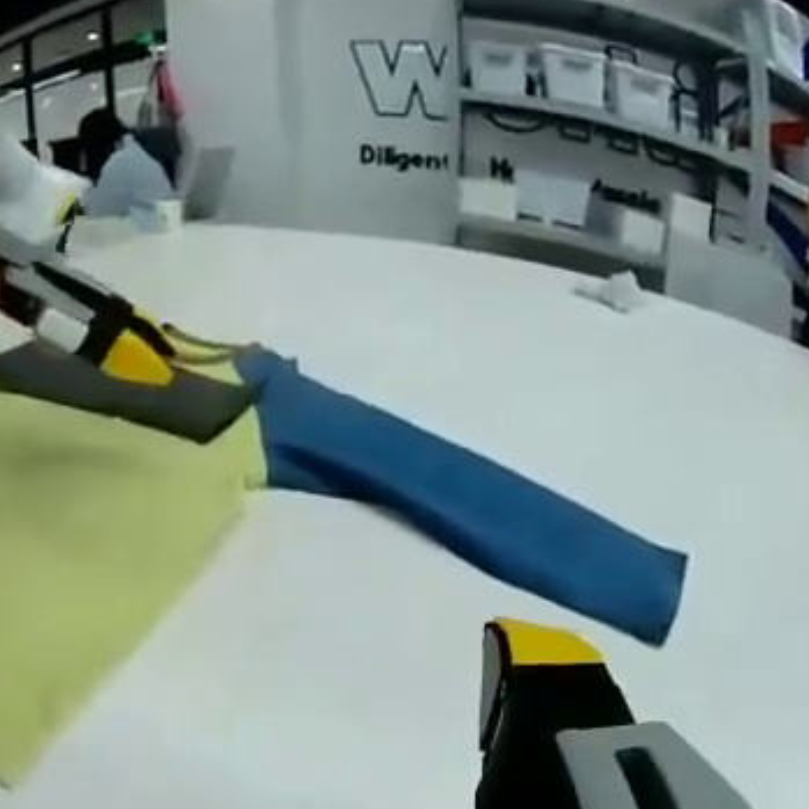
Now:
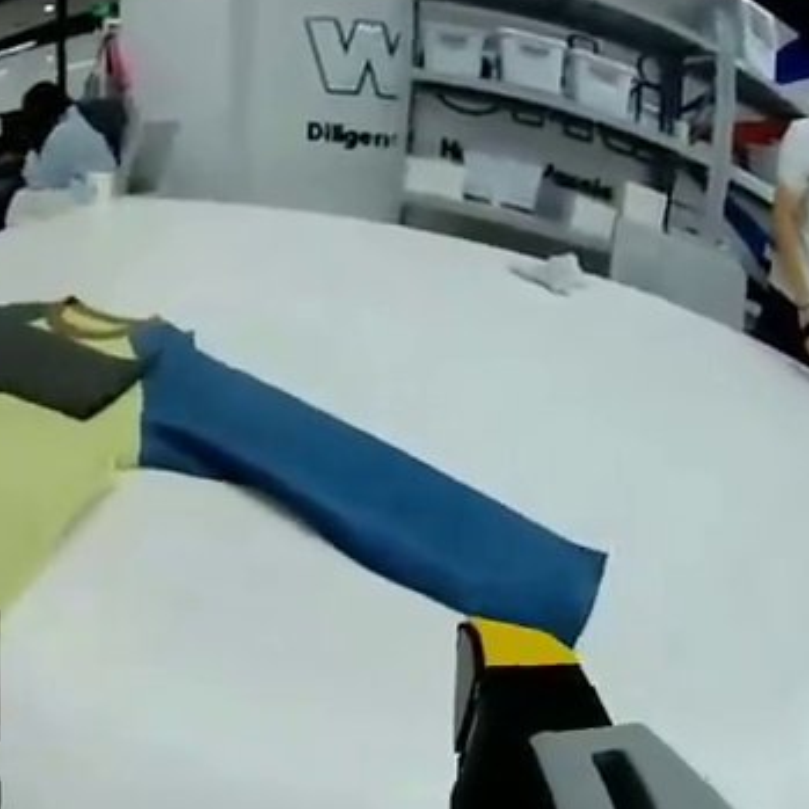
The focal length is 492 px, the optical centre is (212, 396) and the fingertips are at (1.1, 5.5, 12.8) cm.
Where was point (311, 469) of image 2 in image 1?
[430, 485]
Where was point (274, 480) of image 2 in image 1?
[398, 497]
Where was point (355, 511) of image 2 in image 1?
[473, 523]
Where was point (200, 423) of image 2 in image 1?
[321, 444]
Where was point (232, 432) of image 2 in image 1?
[353, 452]
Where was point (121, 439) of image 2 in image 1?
[246, 460]
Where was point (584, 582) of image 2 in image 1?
[669, 582]
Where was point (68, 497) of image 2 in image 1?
[201, 516]
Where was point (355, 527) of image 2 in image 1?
[475, 538]
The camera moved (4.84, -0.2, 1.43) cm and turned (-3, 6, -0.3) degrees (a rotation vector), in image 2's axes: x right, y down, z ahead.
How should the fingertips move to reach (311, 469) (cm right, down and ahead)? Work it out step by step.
In image 1: (430, 485)
Lens distortion: too large to triangulate
Depth ~ 30.1 cm
Right of the camera = (x - centre x) * depth / focal length = (311 - 212) * 30.1 / 492 = 6.1 cm
Down from the camera = (y - centre y) * depth / focal length = (469 - 396) * 30.1 / 492 = 4.5 cm
From the fingertips = (right, down, depth) - fingertips = (6.1, 4.5, 30.1) - (1.1, 5.5, 12.8) = (5.0, -1.0, 17.3) cm
Would closing now pinch that exact spot? no
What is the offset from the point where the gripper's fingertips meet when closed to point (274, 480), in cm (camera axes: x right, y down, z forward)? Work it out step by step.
In image 1: (398, 497)
Lens distortion: too large to triangulate
Depth ~ 28.7 cm
Right of the camera = (x - centre x) * depth / focal length = (274 - 212) * 28.7 / 492 = 3.6 cm
Down from the camera = (y - centre y) * depth / focal length = (480 - 396) * 28.7 / 492 = 4.9 cm
From the fingertips = (right, down, depth) - fingertips = (3.6, 4.9, 28.7) - (1.1, 5.5, 12.8) = (2.5, -0.6, 15.9) cm
Would closing now pinch that exact spot? no
